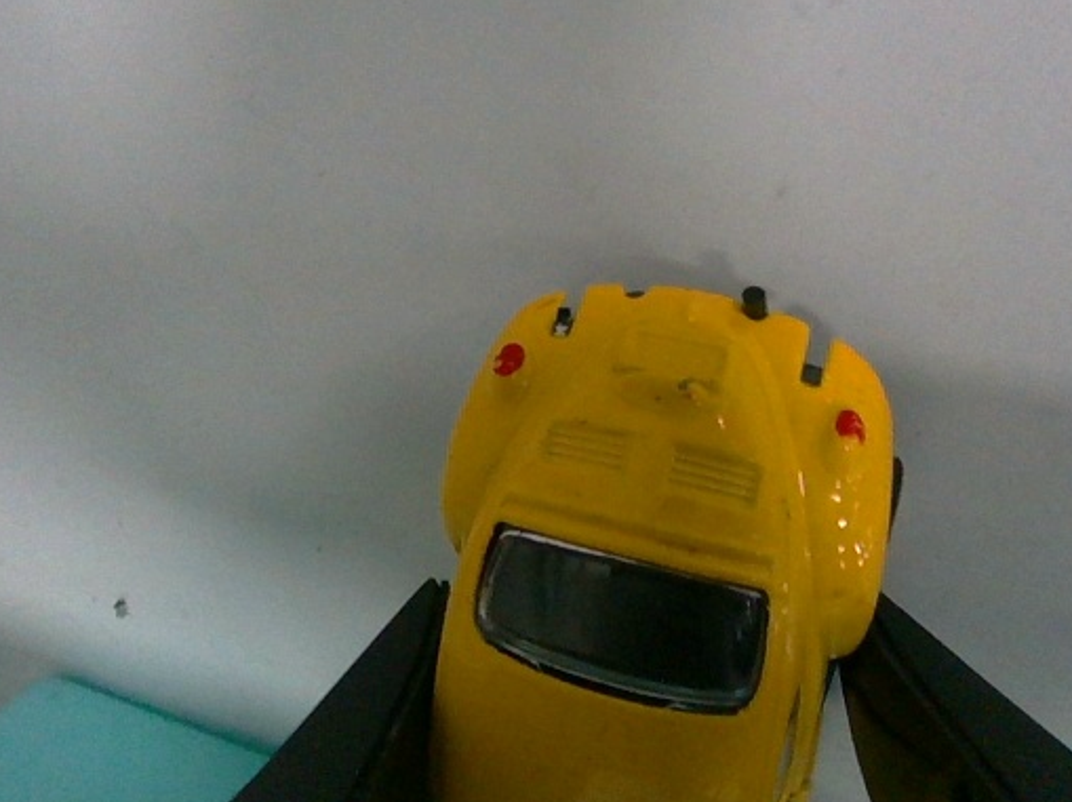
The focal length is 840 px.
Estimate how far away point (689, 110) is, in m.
0.088
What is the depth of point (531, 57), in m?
0.091
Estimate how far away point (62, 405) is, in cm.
15.5
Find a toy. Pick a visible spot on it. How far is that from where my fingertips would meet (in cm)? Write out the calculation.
Where the fingertips would meet: at (626, 584), depth ≈ 10.2 cm
Toy: at (668, 489), depth ≈ 7.5 cm
Forward = object depth - fingertip depth = 7.5 - 10.2 = -2.7 cm
Right of the fingertips ≈ 0.1 cm
Down from the fingertips ≈ -1.4 cm
Distance = sqrt(forward^2 + right^2 + down^2) = sqrt((-2.7)^2 + 0.1^2 + (-1.4)^2) = 3.0 cm
